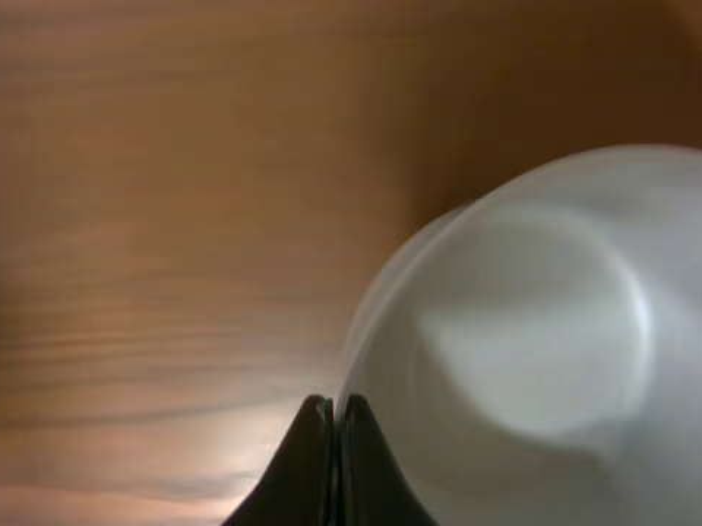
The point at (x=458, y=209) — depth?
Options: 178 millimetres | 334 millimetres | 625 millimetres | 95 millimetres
178 millimetres
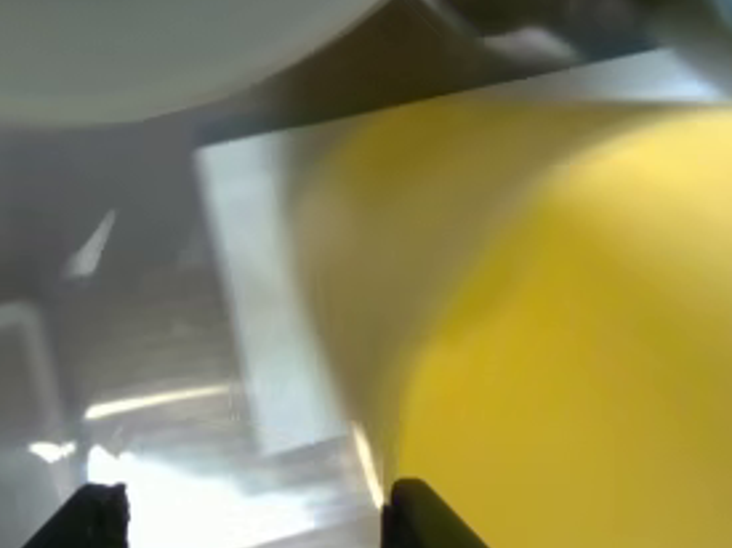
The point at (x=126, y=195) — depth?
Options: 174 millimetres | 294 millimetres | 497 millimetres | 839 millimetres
174 millimetres
